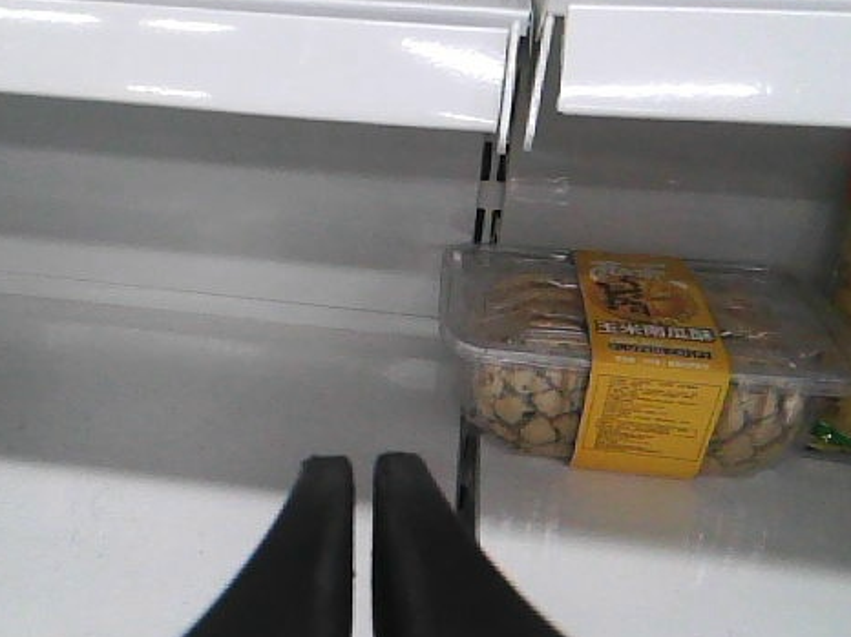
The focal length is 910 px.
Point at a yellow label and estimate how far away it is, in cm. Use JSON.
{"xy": [643, 360], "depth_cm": 50.0}
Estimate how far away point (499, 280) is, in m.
0.595
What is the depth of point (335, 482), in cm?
10.7
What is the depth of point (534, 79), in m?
0.253
